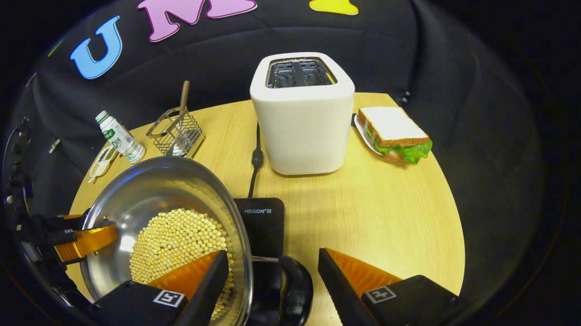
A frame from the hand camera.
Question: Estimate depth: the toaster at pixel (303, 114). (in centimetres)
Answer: 19.6 cm

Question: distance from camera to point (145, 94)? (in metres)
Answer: 0.519 m

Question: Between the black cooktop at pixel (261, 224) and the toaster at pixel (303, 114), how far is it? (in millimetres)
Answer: 155 mm

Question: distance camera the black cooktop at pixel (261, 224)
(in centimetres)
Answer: 20.9 cm

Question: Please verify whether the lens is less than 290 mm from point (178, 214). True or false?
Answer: True

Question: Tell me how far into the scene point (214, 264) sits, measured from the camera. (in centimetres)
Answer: 10.4 cm

